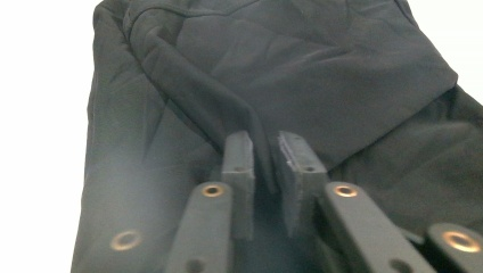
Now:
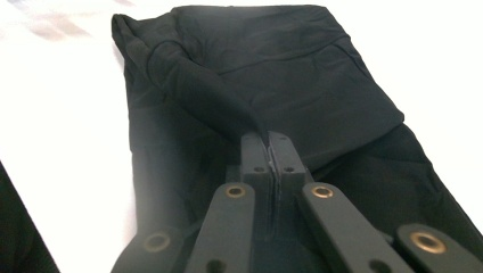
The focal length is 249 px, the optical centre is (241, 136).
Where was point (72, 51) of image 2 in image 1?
[24, 51]
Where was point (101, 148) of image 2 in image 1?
[34, 250]
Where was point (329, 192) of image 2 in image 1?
on the gripper
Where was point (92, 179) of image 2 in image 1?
out of view
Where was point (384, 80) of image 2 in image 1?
out of view
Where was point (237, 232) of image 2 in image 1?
on the gripper
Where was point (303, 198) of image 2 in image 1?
on the gripper
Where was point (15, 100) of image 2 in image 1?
out of view
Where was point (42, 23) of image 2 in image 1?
out of view
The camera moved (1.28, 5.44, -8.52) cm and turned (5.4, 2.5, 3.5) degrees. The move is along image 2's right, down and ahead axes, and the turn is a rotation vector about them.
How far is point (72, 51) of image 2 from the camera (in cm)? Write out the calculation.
In image 1: (24, 51)
Lens distortion: small
Without the rotation = (24, 51) rotated by (-5.4, -2.5, -3.5) degrees = (6, 87)
Parallax in x = 6 - 72 = -66 px
Pixels from centre = 6 - 241 = -235 px
Depth = (focal length * move right - pixels from centre * move ahead) / parallax = (249 * 1.28 - (-235) * (-8.52)) / (-66) = (318.72 - 2002.2) / (-66) = -1683.48 / (-66) = 25.5 cm
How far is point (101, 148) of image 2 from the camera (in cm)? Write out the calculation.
In image 1: (34, 250)
Lens distortion: small
Without the rotation = (34, 250) rotated by (-5.4, -2.5, -3.5) degrees = (12, 299)
Parallax in y = 299 - 148 = 151 px
Pixels from centre = 299 - 136 = 163 px
Depth = (focal length * move down - pixels from centre * move ahead) / parallax = (249 * 5.44 - 163 * (-8.52)) / 151 = (1354.56 - (-1388.76)) / 151 = 2743.32 / 151 = 18.2 cm
